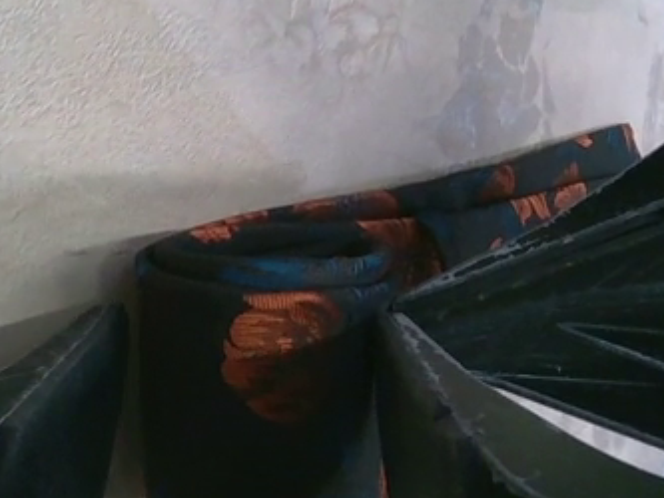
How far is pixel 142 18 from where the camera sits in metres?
0.147

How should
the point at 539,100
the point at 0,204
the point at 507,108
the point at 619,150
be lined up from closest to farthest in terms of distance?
the point at 0,204, the point at 507,108, the point at 539,100, the point at 619,150

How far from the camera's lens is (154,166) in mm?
155

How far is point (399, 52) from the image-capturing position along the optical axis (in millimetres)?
222

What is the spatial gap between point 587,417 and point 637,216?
0.165 ft

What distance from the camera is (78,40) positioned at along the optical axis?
13.6 cm

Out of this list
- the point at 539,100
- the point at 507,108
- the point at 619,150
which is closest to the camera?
the point at 507,108

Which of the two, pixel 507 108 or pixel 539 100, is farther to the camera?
pixel 539 100

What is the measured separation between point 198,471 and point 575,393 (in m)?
0.087

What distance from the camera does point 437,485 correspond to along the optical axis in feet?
0.299

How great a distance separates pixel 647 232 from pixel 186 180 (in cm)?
9.3

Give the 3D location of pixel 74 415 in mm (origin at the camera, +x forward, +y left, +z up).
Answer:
(111, 37, -24)

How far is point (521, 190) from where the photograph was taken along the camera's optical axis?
0.284 m

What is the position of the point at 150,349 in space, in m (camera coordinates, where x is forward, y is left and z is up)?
(0.145, 0.034, -0.019)

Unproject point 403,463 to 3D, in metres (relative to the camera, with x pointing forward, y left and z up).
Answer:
(0.114, -0.010, -0.030)

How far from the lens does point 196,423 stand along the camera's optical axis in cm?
14.3

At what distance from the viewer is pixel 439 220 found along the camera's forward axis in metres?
0.234

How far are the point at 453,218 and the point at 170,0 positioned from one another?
12.0 cm

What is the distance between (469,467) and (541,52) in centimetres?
25.1

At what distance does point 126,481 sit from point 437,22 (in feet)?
0.519

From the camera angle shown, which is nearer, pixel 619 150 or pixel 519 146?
pixel 519 146

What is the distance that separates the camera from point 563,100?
32.7 centimetres

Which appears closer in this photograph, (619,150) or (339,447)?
(339,447)
